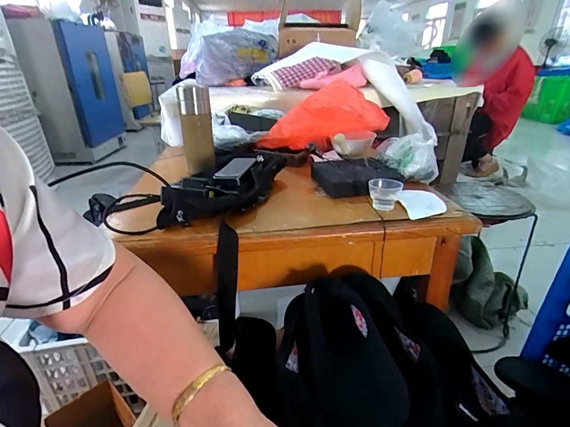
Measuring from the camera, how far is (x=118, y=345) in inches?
11.79

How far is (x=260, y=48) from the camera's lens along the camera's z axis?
1.20m

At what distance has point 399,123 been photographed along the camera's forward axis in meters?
1.05

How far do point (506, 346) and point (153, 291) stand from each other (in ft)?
3.58

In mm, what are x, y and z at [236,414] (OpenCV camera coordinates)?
(-37, 156, 257)

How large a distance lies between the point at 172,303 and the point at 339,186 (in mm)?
389

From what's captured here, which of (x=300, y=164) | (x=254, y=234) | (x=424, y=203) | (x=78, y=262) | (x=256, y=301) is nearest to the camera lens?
(x=78, y=262)

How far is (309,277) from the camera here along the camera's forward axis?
0.57m

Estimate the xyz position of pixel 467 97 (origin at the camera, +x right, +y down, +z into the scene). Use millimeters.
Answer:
(606, -386, 1100)

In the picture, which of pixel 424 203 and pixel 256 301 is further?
pixel 256 301

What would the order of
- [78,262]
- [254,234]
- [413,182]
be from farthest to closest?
[413,182]
[254,234]
[78,262]

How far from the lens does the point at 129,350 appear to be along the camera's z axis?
29.4cm

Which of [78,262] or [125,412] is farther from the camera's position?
[125,412]

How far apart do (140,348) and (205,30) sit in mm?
1695

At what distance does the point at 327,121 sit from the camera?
780 millimetres

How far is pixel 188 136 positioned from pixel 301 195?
308 millimetres

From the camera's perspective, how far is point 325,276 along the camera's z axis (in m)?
0.55

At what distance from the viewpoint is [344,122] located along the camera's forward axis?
30.05 inches

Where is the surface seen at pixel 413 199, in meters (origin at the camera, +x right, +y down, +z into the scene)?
(0.230, -0.025, 0.593)

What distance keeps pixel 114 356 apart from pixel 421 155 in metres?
0.60

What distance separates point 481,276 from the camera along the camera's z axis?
3.573 ft

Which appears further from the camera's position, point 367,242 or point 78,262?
point 367,242

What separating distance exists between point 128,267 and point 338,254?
324 mm
